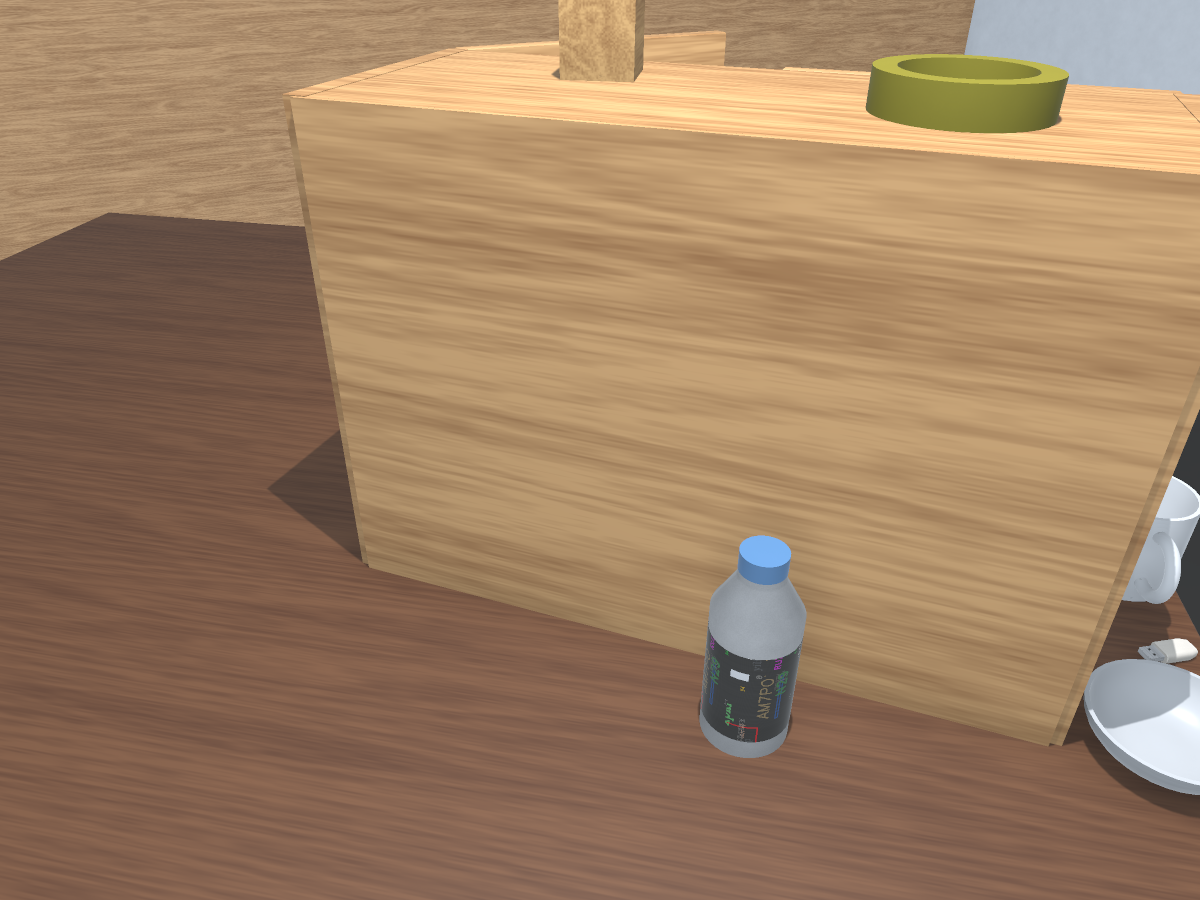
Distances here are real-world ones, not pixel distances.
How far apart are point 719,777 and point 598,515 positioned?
0.19 m

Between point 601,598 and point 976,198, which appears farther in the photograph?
point 601,598

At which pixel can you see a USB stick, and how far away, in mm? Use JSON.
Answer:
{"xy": [1169, 651], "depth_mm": 643}

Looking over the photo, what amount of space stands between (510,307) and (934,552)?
30.1cm

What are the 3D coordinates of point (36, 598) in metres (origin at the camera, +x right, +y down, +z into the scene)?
(-0.442, 0.116, 0.700)

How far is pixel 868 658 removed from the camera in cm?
59.8

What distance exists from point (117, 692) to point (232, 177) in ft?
8.35

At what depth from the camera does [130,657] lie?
646 mm

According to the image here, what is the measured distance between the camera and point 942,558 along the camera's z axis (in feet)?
1.77

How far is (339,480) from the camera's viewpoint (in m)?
0.84

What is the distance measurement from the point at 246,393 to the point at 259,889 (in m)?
0.62

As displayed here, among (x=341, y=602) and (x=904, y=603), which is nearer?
(x=904, y=603)

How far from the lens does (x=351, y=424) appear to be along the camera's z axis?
660 mm

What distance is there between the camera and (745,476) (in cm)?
56.1

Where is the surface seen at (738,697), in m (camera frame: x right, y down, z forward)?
(0.085, 0.152, 0.547)

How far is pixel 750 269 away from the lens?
49.3cm

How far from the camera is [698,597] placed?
0.62 m

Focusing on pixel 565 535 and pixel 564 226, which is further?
pixel 565 535
